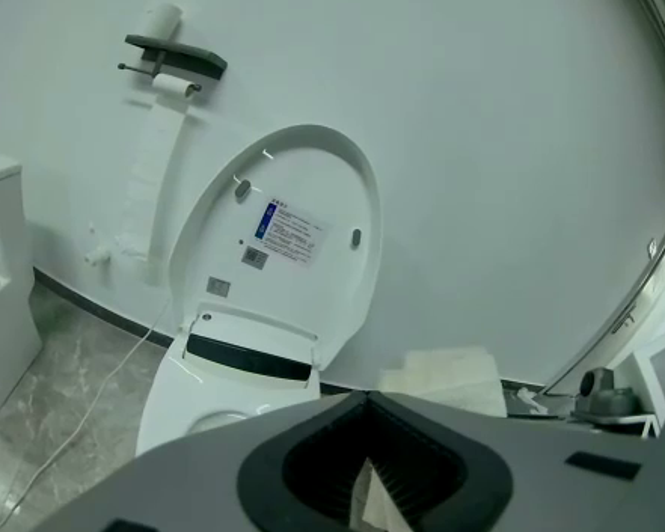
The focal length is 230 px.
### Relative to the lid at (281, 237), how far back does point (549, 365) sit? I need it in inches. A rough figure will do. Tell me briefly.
Roughly 25 inches.

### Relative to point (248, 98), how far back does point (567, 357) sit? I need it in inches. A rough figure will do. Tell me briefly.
Roughly 24 inches.

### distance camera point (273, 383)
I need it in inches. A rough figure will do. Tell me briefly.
Approximately 19 inches.

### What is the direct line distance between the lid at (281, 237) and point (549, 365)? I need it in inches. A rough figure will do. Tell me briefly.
Just about 76 inches.

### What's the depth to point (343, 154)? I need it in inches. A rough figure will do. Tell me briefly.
About 18 inches.

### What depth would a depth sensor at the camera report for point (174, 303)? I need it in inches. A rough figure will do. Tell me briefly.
It's 17 inches away.

